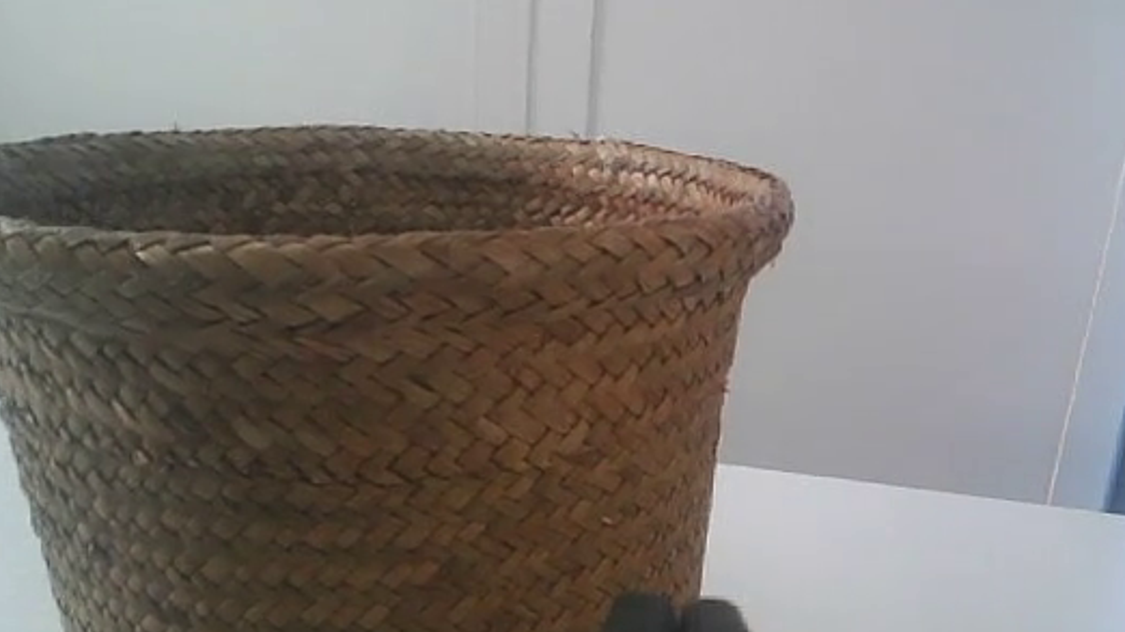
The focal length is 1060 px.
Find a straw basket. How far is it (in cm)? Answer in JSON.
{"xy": [360, 397], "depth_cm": 25.0}
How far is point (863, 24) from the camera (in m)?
0.781
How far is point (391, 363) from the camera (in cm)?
24.7
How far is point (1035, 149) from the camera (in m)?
0.795
